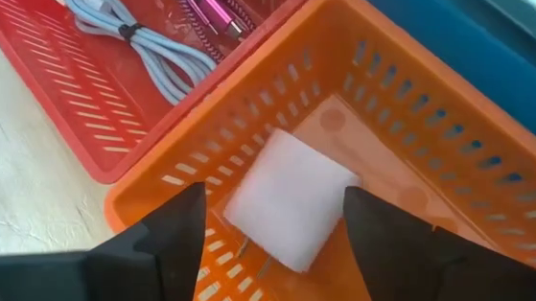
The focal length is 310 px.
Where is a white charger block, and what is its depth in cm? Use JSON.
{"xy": [285, 208], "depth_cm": 12.2}
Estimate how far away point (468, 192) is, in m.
0.125
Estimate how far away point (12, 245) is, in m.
0.183
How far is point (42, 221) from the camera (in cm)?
18.1
